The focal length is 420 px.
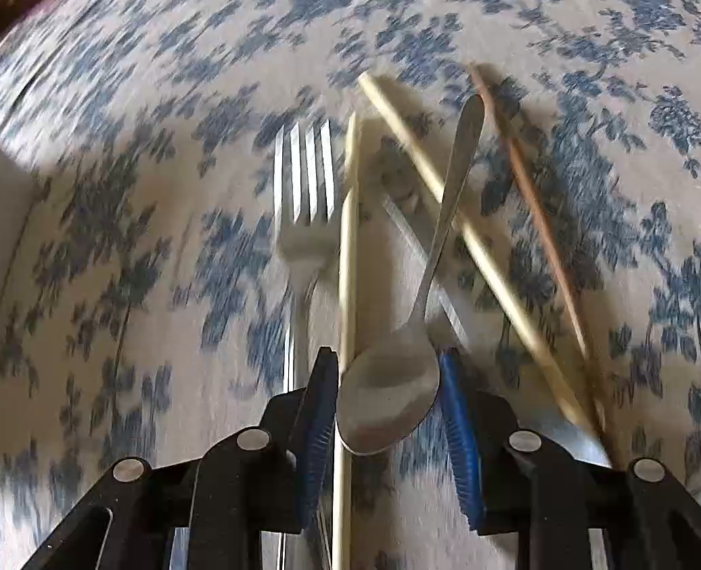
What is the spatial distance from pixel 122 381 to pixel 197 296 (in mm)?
51

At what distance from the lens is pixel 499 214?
0.147 metres

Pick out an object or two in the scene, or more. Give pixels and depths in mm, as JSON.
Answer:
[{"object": "shiny metal fork", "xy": [306, 202], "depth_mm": 166}, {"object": "shiny metal spoon", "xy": [391, 399], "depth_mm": 126}]

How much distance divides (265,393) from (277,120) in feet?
0.416

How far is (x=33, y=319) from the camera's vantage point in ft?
0.590

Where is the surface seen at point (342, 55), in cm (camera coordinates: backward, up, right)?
(-20.0, 12.2, -0.6)

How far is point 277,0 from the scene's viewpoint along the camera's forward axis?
24.3 centimetres

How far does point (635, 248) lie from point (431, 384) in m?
0.092

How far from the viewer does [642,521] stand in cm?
5.2

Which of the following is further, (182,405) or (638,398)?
(182,405)

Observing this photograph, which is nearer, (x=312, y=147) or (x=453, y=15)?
(x=312, y=147)

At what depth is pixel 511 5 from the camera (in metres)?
0.196

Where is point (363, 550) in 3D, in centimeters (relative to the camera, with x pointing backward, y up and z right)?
(-11.4, -8.5, 0.2)

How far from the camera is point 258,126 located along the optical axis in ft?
0.625

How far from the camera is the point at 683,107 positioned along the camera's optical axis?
14.6cm

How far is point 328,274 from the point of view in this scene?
0.152m

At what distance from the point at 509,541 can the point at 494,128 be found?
0.520 ft

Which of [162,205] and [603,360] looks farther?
[162,205]
